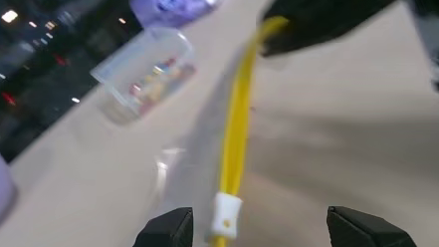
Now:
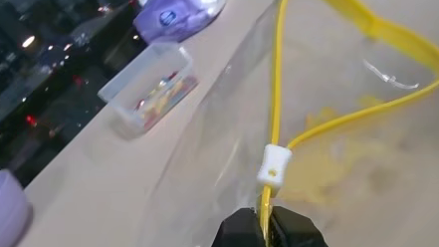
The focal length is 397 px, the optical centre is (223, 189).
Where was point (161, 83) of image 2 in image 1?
[157, 68]
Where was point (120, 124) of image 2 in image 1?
[112, 108]
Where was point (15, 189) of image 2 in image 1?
[0, 167]
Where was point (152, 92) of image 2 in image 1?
[148, 77]
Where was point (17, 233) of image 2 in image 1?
[1, 213]
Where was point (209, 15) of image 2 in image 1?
[209, 4]
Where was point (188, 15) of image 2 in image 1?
[187, 2]
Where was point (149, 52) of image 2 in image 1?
[146, 36]
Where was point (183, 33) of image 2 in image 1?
[181, 19]
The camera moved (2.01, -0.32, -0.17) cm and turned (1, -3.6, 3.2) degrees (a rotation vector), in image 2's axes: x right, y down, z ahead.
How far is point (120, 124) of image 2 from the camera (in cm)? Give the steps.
In image 1: (112, 108)
Lens distortion: small
With the camera's turn undone = (112, 108) rotated by (-1, 3.6, -3.2) degrees = (135, 122)
Parallax in x = 135 - 120 = 15 px
Pixels from centre = 135 - 223 = -88 px
Depth = (focal length · move right - pixels from centre · move ahead) / parallax = (397 · 2.01 - (-88) · (-0.17)) / 15 = (797.97 - 14.96) / 15 = 783.01 / 15 = 52.2 cm
